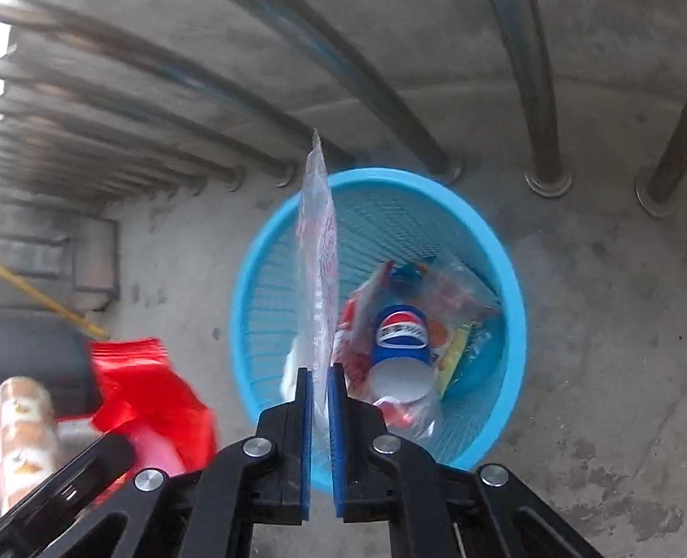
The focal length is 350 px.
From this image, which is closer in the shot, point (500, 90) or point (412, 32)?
point (412, 32)

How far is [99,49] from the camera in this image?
0.203 metres

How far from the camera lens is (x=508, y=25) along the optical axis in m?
0.162

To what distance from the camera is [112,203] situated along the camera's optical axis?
1.181 metres

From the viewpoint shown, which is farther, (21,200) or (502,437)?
(21,200)

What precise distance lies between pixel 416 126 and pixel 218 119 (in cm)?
47.7

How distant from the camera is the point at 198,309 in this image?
72.7cm

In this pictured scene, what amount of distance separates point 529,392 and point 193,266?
2.338ft

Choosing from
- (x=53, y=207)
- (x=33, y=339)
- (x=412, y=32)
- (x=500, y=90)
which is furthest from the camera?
(x=53, y=207)

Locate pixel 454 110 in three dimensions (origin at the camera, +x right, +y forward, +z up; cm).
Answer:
(16.3, 44.4, 24.1)

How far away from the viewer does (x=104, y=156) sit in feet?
2.170

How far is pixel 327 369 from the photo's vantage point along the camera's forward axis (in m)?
0.119

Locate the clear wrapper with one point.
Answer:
(318, 257)

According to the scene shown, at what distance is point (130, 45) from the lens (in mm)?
216

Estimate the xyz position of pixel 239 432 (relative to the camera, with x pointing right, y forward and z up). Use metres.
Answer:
(-0.198, 0.613, -0.298)

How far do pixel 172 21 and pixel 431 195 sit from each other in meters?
0.433

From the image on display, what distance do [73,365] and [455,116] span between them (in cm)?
124.5

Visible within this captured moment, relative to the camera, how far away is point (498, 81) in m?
0.392
